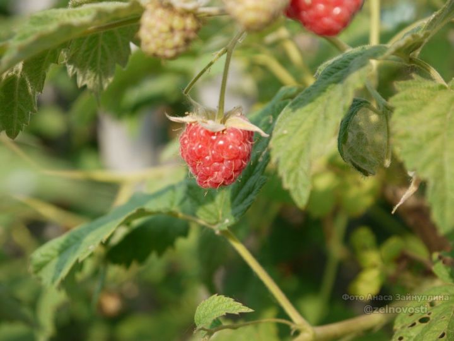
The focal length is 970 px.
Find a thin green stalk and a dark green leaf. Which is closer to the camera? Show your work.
Thin green stalk: pixel (268, 283), depth: about 27.7 cm
Dark green leaf: pixel (318, 119), depth: about 21.7 cm
Compare the depths: 21.7 < 27.7
Closer: dark green leaf
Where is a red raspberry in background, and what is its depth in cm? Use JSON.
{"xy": [215, 154], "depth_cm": 24.7}
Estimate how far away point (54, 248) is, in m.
0.32
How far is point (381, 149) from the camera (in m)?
0.24
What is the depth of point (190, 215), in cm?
30.3
